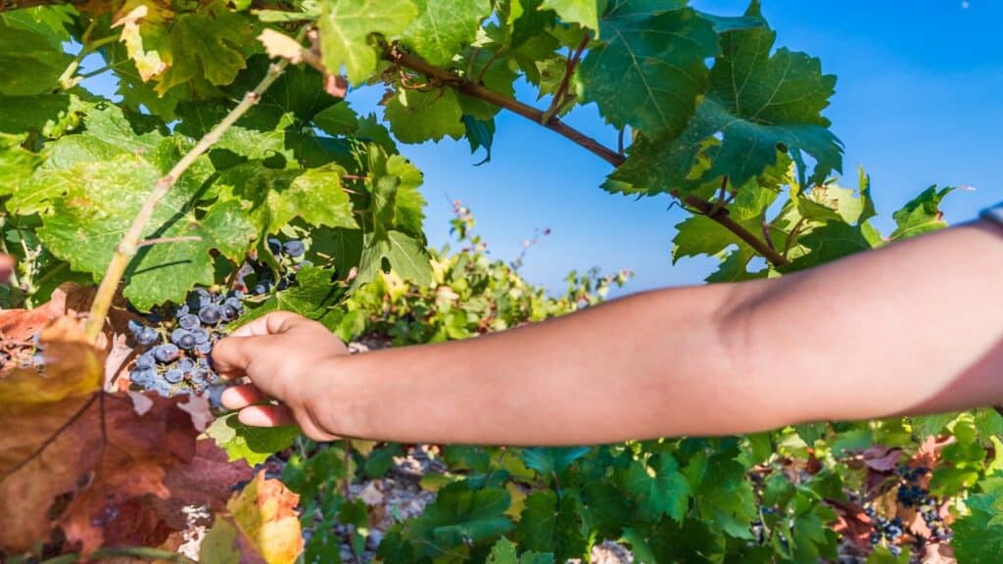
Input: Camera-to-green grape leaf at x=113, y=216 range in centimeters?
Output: 82.9
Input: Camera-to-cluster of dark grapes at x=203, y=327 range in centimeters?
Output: 86.0
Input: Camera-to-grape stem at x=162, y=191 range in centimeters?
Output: 68.9
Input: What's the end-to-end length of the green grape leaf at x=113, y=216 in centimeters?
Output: 13.8
